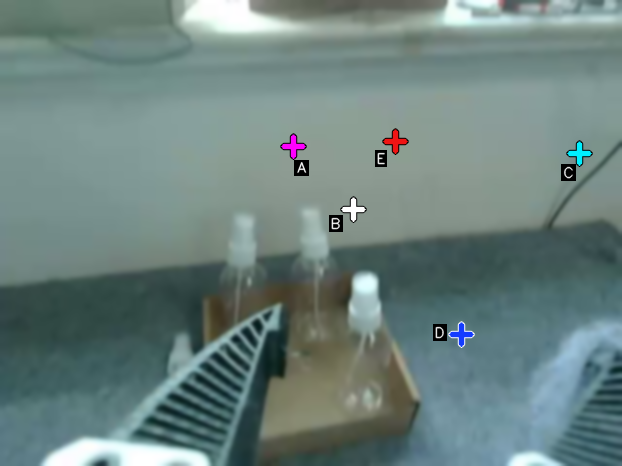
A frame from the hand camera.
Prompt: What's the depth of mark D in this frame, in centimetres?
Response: Its depth is about 42.6 cm.

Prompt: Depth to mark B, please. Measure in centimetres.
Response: Maybe 50.7 cm.

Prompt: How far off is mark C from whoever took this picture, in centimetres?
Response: Approximately 51.5 cm.

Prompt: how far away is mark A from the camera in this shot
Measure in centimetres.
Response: 44.8 cm, roughly.

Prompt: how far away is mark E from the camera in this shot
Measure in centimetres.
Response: Close to 46.5 cm.

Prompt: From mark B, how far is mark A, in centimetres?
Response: About 10.7 cm.

